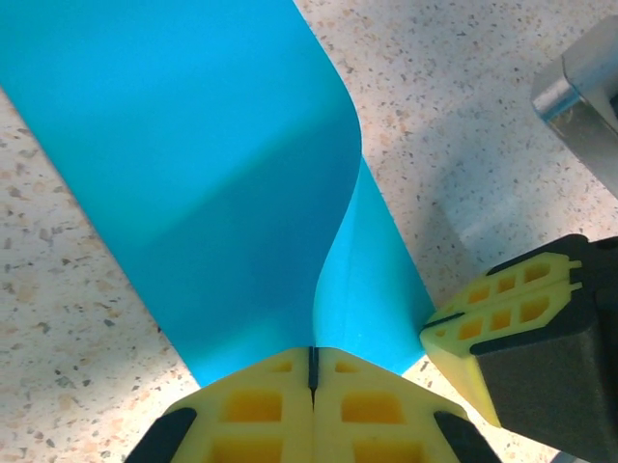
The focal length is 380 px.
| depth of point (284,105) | 6 inches |
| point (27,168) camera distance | 4 inches |
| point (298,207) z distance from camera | 6 inches |
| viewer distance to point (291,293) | 6 inches |
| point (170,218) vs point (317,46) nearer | point (170,218) |
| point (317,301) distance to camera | 6 inches |
